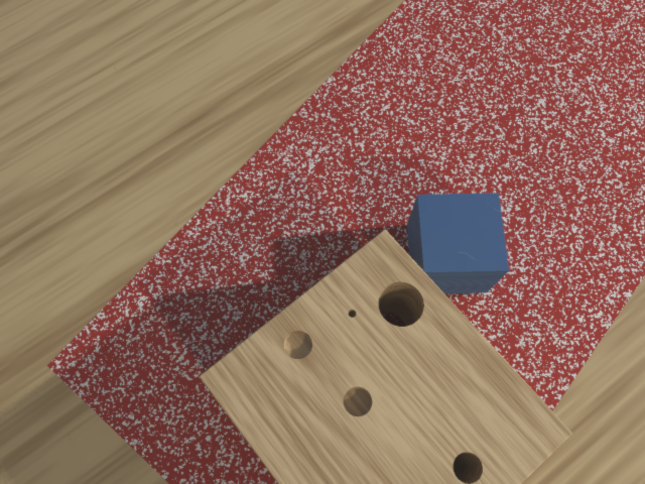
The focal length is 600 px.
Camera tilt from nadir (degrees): 20 degrees
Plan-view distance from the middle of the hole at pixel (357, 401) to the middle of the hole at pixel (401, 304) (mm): 52 millimeters
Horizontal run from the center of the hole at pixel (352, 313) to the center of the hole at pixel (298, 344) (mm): 30 millimeters
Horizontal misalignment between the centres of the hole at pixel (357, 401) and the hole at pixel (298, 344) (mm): 39 millimeters
